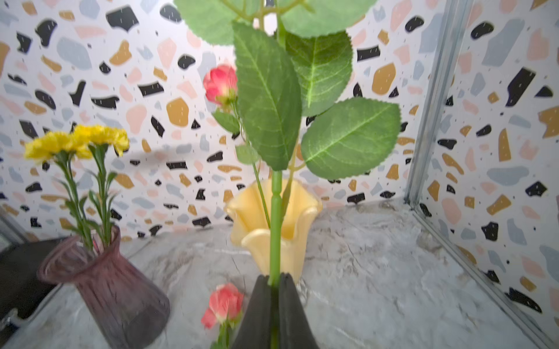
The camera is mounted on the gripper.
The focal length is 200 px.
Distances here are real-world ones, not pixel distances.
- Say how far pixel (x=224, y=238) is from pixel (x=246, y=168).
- I'd say 7.9 inches.
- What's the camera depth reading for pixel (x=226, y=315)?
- Pixel (x=226, y=315) sits about 13.9 inches away.
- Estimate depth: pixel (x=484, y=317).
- Roughly 13.3 inches.
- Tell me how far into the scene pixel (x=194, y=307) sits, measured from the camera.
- Roughly 16.3 inches from the viewpoint.
